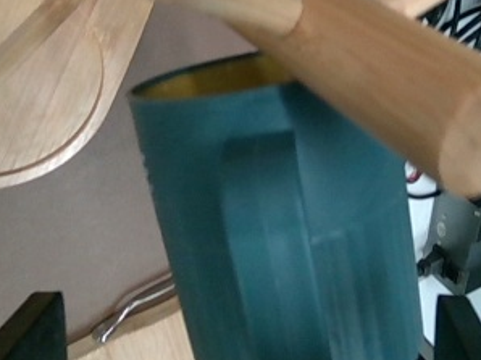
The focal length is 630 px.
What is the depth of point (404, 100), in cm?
10.9
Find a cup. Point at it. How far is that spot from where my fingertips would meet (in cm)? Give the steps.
Where the fingertips would meet: pixel (249, 330), depth ≈ 16.4 cm
Cup: pixel (281, 209), depth ≈ 14.0 cm
Forward = object depth - fingertip depth = 14.0 - 16.4 = -2.4 cm
Right of the fingertips ≈ 0.9 cm
Down from the fingertips ≈ -3.7 cm
Straight-line distance = sqrt(forward^2 + right^2 + down^2) = sqrt((-2.4)^2 + 0.9^2 + (-3.7)^2) = 4.5 cm
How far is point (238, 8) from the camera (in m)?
0.122
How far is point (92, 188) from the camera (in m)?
0.416
